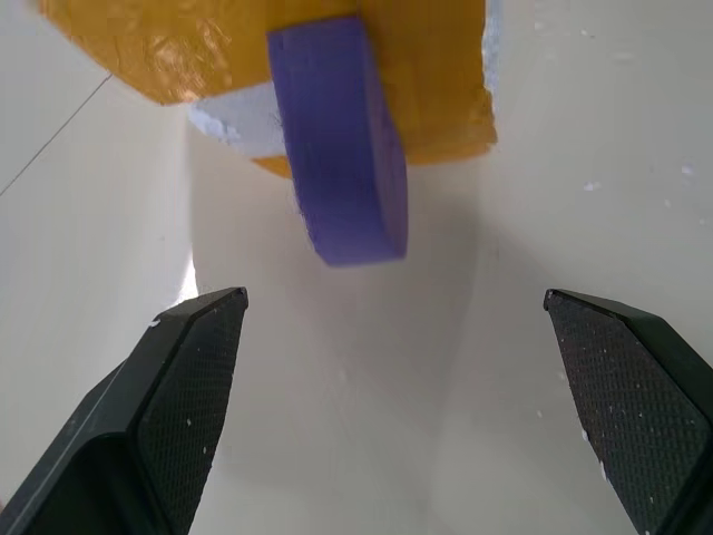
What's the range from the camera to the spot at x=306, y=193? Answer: Its depth is about 9.7 centimeters.
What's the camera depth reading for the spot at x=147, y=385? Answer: Maybe 6.2 centimeters.
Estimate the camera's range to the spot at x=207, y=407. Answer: I'd estimate 7.7 centimeters.
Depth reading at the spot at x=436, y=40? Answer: Roughly 9.1 centimeters from the viewpoint.
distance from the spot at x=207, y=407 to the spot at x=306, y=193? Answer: Around 4.8 centimeters, point to point.
